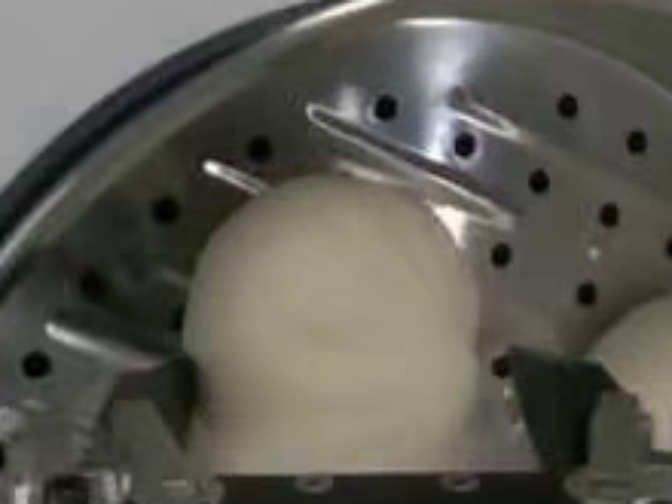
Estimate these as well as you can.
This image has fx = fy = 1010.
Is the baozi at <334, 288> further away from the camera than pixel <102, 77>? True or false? false
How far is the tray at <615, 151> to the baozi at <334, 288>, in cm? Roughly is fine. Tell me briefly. approx 10 cm
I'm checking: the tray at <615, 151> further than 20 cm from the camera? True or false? true
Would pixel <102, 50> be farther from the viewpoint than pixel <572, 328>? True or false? true
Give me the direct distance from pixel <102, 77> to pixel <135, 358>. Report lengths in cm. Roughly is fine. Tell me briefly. They're about 17 cm apart.
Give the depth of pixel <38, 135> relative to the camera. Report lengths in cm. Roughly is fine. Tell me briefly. The camera is 38 cm from pixel <38, 135>.
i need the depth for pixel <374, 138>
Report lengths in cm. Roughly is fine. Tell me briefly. Maybe 26 cm.
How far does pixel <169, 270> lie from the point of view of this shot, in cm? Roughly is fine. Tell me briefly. Maybe 25 cm.
